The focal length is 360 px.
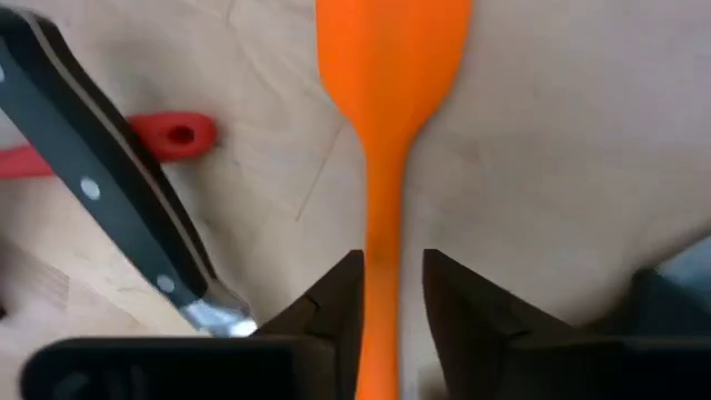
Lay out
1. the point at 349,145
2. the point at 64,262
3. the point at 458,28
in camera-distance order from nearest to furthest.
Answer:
the point at 458,28 → the point at 349,145 → the point at 64,262

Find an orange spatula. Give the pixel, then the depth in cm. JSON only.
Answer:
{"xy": [390, 100], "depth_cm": 9.4}

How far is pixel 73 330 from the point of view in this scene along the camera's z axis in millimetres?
191

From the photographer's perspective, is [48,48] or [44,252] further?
[44,252]

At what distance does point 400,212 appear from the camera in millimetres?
109

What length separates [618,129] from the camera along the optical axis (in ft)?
0.287

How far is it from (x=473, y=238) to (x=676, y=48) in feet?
0.212

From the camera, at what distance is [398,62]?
90 mm

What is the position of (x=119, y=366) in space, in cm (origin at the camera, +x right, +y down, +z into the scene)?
(-2.4, 1.6, 3.5)

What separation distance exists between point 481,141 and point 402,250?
0.042m

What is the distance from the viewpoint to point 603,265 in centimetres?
10.1

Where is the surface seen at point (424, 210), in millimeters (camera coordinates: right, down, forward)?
(21, 3, 110)

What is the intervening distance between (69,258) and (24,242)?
0.027m

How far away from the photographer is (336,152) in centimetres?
11.0

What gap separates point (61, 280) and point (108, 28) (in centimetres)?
13.1

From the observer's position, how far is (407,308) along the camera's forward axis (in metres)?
0.125

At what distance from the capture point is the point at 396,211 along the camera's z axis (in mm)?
108

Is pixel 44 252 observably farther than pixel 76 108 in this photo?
Yes

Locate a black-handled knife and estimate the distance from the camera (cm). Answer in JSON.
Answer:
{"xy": [111, 190], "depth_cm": 10.3}
